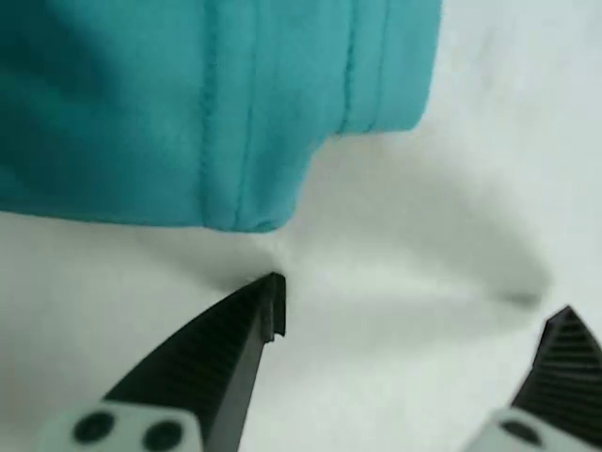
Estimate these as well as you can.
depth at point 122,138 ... 3.9 inches.
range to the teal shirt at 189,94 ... 3.7 inches.
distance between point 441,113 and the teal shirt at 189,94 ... 2.2 inches.
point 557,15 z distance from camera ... 3.3 inches.
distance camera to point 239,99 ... 3.7 inches.
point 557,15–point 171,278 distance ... 4.2 inches.
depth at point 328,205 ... 4.1 inches.
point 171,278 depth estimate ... 4.5 inches.
